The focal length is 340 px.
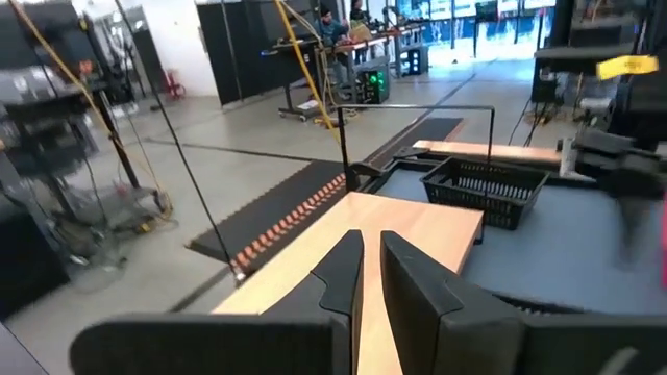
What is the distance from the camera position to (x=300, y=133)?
3820mm

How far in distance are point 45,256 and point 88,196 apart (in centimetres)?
94.4

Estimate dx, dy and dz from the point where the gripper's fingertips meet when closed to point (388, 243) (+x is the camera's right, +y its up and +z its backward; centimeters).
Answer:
(0.4, 0.4, 1.6)

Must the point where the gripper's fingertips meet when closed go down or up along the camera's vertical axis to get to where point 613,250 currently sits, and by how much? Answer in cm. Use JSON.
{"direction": "down", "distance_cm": 5.3}

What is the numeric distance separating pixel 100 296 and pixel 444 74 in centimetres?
514.7

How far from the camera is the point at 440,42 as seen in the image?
5.071 metres

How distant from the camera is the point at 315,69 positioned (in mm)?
4256

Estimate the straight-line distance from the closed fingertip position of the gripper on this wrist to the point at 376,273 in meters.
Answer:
0.253

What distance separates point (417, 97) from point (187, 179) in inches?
122.28

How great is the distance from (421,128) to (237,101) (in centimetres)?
324.5

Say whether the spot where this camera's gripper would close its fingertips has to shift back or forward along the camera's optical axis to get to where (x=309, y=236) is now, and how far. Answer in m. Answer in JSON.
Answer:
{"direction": "forward", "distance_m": 0.318}

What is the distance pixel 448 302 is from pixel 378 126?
3.758 meters

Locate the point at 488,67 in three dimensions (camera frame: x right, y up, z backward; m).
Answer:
(2.378, 1.934, -5.245)

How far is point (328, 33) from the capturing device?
12.999 ft

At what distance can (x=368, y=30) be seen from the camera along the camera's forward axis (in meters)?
4.227

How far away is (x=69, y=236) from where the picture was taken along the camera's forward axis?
7.156 ft

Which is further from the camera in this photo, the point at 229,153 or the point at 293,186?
the point at 229,153

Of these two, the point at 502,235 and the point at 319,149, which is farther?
the point at 319,149

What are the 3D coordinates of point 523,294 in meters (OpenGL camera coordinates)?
(0.201, -0.111, -0.360)

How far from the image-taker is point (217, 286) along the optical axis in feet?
5.559

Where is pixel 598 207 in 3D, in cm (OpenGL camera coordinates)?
(37.7, -2.4, -48.0)

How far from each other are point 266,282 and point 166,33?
5.859 m

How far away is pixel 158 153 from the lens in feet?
12.498

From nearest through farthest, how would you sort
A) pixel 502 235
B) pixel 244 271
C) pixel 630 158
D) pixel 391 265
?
1. pixel 391 265
2. pixel 630 158
3. pixel 502 235
4. pixel 244 271

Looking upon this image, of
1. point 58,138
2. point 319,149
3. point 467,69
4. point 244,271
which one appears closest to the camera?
point 244,271

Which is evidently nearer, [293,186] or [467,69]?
[293,186]

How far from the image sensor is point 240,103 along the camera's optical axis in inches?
217.89
